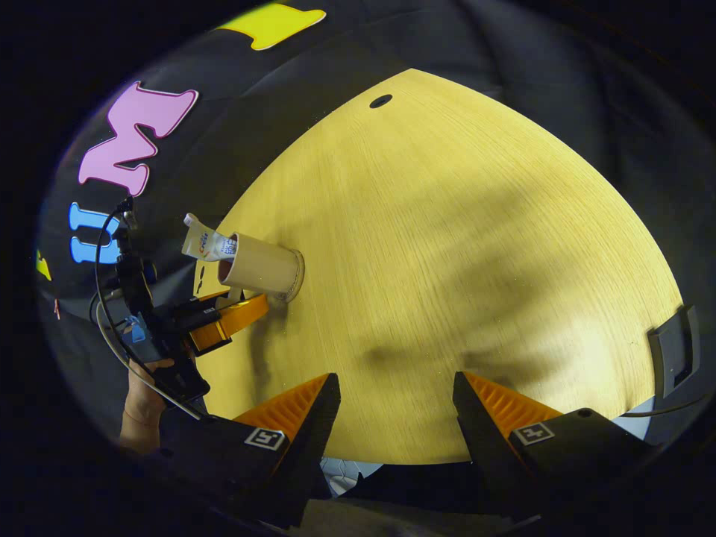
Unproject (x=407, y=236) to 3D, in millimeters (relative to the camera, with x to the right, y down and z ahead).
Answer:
(54, -41, 257)

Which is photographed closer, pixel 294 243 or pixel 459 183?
pixel 459 183

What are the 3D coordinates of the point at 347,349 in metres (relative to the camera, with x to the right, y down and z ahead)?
(-0.014, 0.107, 0.265)

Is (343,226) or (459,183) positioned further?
(343,226)

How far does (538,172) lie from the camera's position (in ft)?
0.57

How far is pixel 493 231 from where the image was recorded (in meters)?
0.20

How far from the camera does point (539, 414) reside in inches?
2.58

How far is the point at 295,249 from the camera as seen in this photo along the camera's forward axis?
0.39 metres

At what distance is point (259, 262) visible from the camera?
0.995 ft

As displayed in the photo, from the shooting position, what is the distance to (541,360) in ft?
0.45

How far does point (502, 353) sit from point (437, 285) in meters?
0.10

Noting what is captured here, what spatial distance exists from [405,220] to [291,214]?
0.26 metres

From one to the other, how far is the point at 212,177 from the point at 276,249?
18.99 inches

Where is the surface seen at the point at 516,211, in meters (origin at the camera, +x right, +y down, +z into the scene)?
(0.148, -0.063, 0.184)

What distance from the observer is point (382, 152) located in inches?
12.97

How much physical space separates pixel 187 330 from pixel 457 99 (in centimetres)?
53.4

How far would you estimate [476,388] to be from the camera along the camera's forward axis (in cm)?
10.6

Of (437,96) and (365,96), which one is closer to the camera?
(437,96)

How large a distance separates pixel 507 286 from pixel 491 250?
41 mm

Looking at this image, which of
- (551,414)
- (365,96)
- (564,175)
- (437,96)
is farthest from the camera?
(365,96)

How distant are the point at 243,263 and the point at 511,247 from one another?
0.30 meters

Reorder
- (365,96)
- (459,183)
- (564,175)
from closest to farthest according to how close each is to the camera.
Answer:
1. (564,175)
2. (459,183)
3. (365,96)

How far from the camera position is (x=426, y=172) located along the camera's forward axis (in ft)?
0.87
